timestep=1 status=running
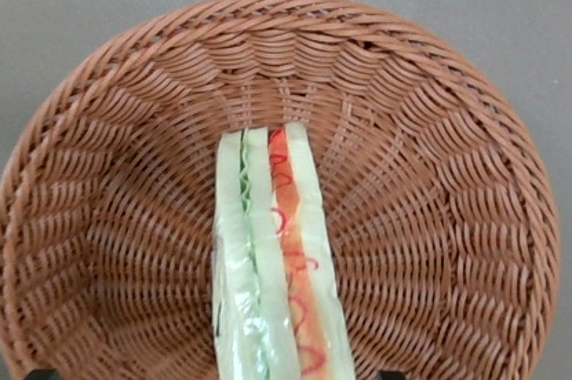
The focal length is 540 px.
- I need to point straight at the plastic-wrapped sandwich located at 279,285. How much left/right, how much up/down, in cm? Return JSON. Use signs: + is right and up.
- {"right_cm": 2.0, "up_cm": 1.0}
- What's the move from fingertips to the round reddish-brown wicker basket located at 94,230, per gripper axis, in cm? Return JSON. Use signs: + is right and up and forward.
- {"right_cm": -8.5, "up_cm": 1.4, "forward_cm": 15.6}
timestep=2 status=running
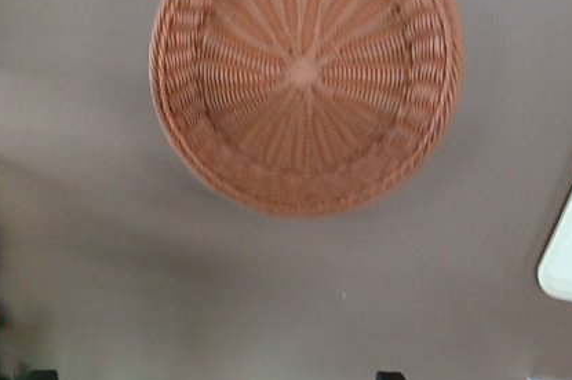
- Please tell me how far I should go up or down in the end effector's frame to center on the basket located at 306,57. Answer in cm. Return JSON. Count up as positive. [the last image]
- {"up_cm": 14.0}
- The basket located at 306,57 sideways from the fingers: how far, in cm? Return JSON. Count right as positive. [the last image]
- {"right_cm": 6.0}
